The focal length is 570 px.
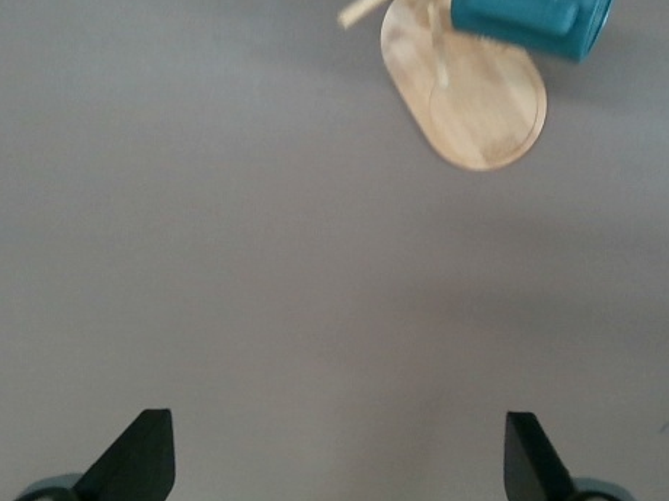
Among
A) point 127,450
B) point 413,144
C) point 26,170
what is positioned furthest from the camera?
point 26,170

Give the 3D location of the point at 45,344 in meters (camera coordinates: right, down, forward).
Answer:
(-0.355, 0.116, 0.722)

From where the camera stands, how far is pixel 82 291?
70.2cm

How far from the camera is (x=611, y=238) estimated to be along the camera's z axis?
0.631m

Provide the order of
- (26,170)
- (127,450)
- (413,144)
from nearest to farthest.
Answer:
(127,450) < (413,144) < (26,170)

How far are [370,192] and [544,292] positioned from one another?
0.780ft

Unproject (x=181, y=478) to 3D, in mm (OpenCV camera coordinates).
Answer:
(-196, 293, 746)

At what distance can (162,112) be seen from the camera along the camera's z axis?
648mm

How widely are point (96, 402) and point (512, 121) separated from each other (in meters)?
0.610

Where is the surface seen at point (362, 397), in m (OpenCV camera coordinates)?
(0.036, 0.181, 0.700)

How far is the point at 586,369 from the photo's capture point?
667 millimetres

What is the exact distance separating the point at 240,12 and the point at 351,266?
310 mm

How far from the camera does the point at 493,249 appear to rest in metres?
0.646

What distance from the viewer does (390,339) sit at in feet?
2.233

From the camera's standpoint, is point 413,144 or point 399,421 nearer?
point 413,144

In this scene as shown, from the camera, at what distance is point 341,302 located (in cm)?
67.7

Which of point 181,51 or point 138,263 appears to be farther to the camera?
point 138,263

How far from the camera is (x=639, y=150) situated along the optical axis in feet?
1.994

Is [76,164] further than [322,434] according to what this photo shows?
No

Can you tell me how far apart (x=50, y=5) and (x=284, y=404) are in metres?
0.533

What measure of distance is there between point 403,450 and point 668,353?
0.344m

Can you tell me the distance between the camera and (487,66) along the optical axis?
0.595 meters

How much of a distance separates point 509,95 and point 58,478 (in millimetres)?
734
